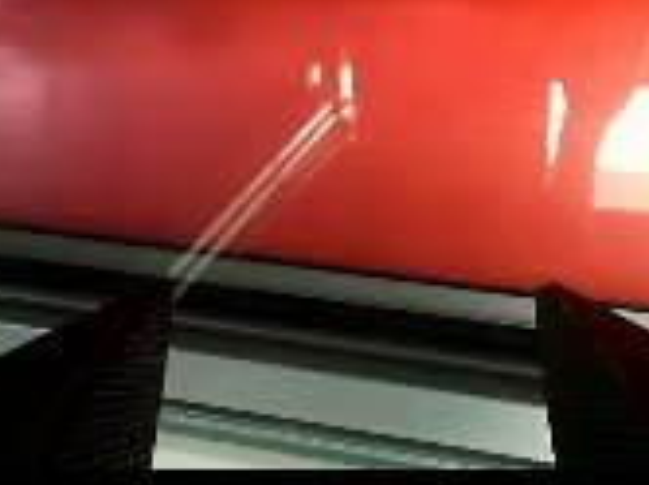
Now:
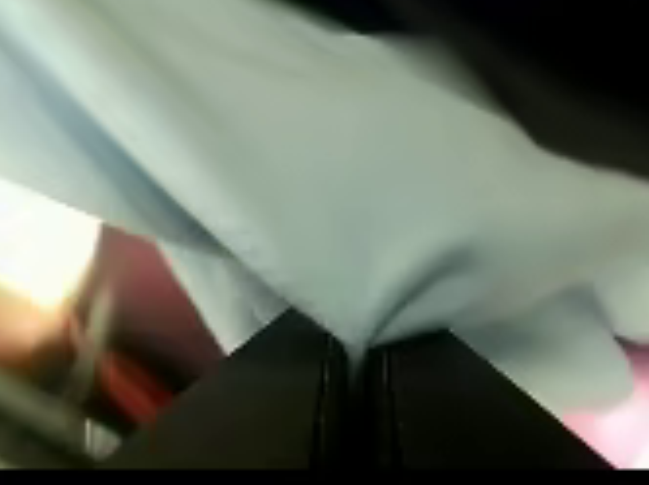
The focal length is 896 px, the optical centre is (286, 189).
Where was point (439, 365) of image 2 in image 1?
on the gripper
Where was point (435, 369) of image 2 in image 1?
on the gripper
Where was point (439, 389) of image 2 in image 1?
on the gripper
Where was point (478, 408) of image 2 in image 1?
on the gripper
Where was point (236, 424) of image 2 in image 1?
on the gripper
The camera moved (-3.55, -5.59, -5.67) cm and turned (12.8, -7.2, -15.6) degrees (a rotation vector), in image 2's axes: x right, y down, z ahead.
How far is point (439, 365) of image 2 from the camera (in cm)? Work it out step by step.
In image 1: it moves with the camera, so can't triangulate
Depth by eye ≈ 13.1 cm
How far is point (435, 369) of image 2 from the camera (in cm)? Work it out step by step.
In image 1: it moves with the camera, so can't triangulate
Depth by eye ≈ 13.0 cm
